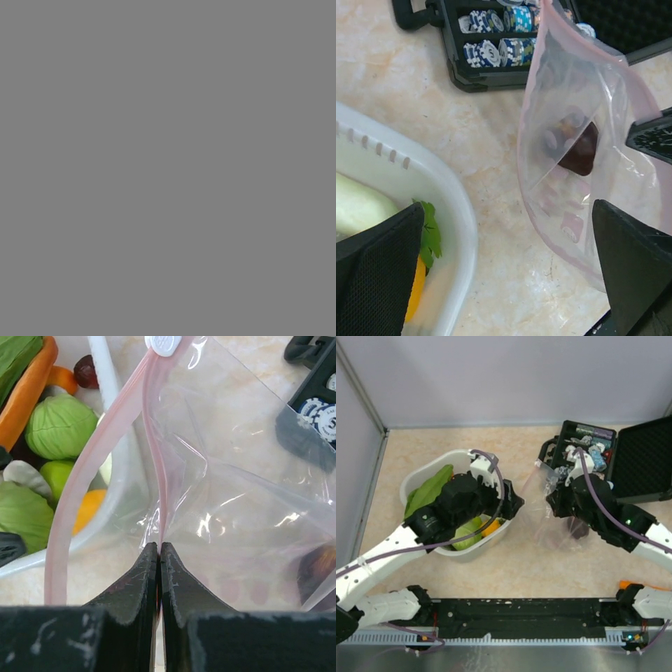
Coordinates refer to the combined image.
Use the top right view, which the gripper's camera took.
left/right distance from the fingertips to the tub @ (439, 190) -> Just about 5.7 centimetres left.
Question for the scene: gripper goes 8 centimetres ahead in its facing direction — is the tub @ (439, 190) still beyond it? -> no
